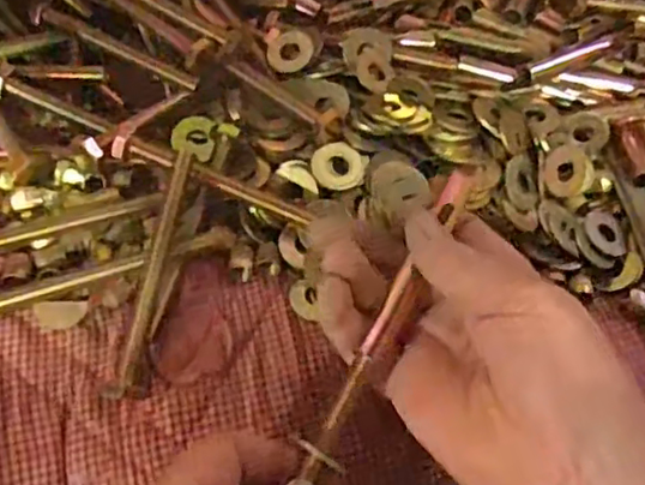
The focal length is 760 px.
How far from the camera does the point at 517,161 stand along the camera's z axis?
0.352 meters

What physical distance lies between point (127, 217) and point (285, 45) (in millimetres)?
123

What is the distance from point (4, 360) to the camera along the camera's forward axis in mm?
312

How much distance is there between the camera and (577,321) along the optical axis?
247 mm

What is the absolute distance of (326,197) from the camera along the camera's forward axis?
34.5 cm

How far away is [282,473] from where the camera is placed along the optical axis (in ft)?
0.884

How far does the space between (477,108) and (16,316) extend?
0.230 meters

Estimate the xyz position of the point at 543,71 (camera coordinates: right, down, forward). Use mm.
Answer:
(114, -88, 389)

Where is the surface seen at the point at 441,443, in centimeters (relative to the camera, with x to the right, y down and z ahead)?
(4.0, 6.8, 26.3)

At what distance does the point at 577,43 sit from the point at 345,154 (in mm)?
141

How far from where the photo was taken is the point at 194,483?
0.810 ft

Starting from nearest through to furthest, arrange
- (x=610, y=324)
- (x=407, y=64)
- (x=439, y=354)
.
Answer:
(x=439, y=354)
(x=610, y=324)
(x=407, y=64)

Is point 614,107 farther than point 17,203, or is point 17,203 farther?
point 614,107

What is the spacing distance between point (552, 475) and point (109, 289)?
0.195m

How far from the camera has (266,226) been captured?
0.349 meters

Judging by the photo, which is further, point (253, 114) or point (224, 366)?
point (253, 114)

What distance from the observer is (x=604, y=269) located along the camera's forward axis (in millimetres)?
362

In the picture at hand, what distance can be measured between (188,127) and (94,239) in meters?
0.077

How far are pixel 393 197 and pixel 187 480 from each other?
0.521 feet

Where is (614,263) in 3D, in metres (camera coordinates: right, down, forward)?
(0.138, 0.010, 0.364)

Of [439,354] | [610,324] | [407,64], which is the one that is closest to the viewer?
[439,354]

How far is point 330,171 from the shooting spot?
0.346 metres

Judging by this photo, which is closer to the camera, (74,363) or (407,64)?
(74,363)
